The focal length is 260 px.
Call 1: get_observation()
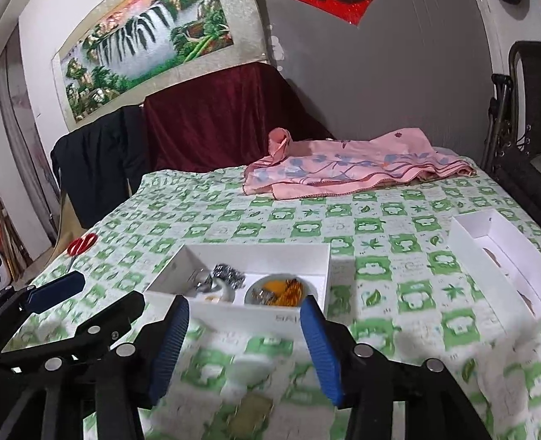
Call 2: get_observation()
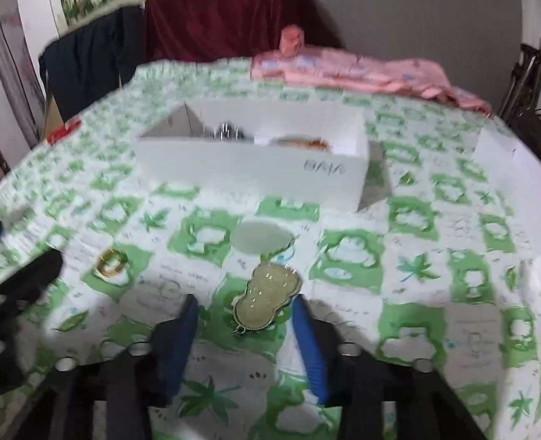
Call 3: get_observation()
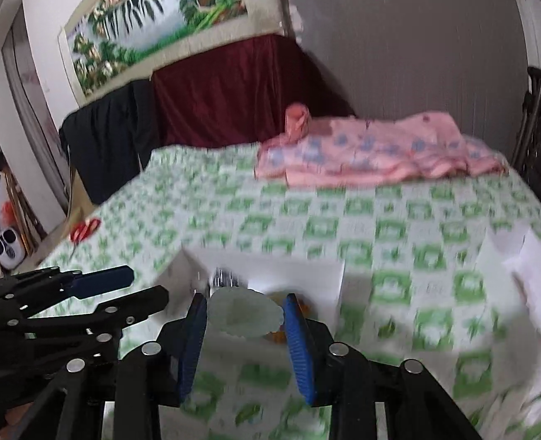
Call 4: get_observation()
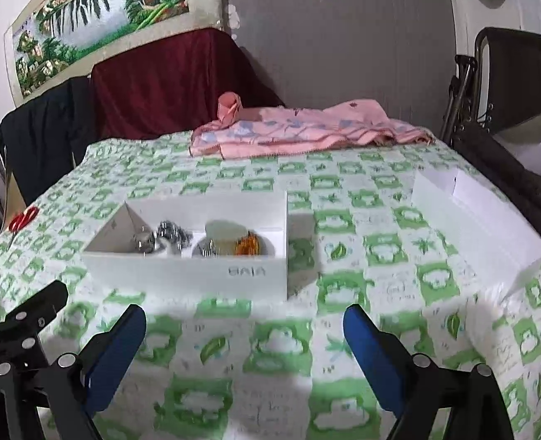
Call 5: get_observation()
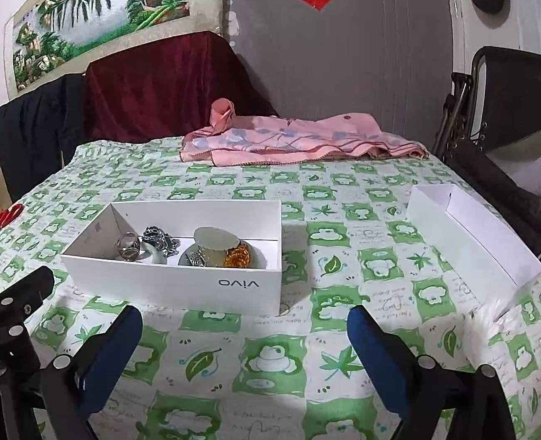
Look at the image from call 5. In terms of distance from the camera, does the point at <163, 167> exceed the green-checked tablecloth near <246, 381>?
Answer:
yes
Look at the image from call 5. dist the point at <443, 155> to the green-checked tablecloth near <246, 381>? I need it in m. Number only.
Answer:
0.790
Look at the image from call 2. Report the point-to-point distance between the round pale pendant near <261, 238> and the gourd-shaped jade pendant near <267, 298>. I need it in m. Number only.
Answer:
0.043
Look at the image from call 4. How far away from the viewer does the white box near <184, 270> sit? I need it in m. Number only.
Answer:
0.178
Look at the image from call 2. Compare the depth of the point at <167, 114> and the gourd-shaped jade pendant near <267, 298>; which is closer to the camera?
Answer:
gourd-shaped jade pendant near <267, 298>
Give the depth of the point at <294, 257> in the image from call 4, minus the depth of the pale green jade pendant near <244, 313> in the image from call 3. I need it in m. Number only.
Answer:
0.107
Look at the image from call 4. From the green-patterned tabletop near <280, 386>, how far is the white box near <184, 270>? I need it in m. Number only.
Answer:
0.106
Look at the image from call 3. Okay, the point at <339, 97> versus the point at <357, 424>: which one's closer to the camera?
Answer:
point at <357, 424>
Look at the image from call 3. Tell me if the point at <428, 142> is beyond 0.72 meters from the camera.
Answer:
no
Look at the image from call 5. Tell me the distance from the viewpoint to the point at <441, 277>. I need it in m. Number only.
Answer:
0.202
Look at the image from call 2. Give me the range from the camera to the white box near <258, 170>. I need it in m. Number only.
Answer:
0.175
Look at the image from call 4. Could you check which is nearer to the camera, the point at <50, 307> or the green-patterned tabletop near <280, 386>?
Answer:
point at <50, 307>
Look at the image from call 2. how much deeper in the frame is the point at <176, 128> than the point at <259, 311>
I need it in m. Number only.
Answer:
0.111
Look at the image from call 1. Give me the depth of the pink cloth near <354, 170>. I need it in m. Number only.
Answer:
0.490
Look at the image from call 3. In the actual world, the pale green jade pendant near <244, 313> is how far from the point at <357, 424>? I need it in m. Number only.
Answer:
0.085
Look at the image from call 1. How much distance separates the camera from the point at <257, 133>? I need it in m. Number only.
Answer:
0.640
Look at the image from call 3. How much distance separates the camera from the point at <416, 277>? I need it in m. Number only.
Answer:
0.234
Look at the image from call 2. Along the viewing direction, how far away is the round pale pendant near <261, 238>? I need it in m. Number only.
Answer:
0.162
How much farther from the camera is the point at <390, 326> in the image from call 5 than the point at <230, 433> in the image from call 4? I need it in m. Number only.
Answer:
0.055
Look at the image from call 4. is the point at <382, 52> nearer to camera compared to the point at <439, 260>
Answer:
no
